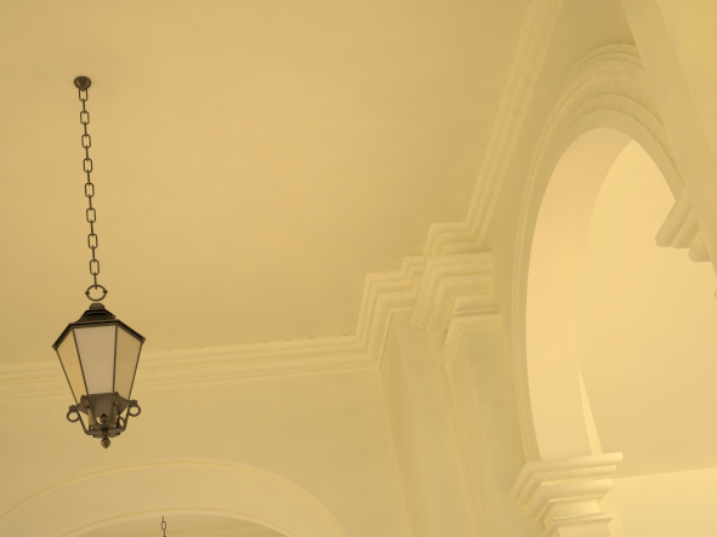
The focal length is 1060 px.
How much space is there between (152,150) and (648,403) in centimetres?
743

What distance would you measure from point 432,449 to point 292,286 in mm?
1867

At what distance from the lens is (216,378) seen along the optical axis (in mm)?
9798

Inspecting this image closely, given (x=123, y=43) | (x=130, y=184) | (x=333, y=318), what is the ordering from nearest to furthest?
(x=123, y=43), (x=130, y=184), (x=333, y=318)

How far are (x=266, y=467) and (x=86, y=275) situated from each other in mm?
2300

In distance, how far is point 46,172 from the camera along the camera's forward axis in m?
7.58

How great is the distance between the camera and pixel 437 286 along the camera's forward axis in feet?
28.2

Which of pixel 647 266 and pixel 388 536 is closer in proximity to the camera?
pixel 388 536

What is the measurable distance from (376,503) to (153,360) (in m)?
2.42

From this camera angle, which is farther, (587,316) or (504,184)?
(587,316)

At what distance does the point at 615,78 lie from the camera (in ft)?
19.2

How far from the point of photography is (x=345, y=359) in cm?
998

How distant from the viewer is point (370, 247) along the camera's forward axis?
8920 millimetres

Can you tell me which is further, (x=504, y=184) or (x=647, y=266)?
(x=647, y=266)

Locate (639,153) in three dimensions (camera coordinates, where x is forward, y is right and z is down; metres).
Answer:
(8.61, 2.21, -0.88)

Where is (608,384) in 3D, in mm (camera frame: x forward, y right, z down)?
(12028, 2845, 1318)

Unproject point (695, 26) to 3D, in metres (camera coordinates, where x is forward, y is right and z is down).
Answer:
(3.74, 1.13, -0.79)

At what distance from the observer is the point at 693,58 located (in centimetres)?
376

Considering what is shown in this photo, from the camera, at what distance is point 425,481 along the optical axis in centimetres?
840

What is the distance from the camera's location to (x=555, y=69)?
22.7ft

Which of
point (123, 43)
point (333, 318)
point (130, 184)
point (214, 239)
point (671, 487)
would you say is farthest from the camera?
point (671, 487)

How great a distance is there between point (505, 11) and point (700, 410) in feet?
25.0

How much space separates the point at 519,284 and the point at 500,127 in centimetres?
113
